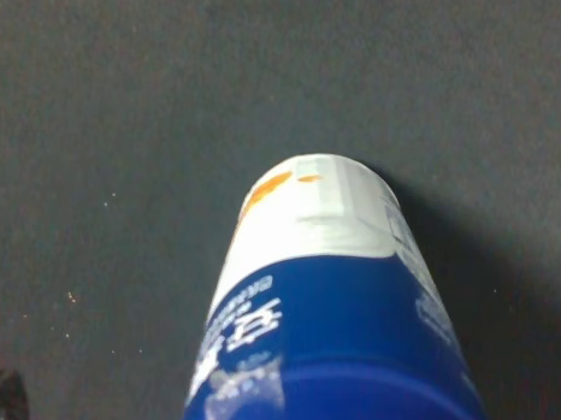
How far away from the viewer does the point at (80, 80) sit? Around 0.223 m.
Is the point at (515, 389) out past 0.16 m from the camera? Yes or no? Yes.
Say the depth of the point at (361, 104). Around 0.223 m.
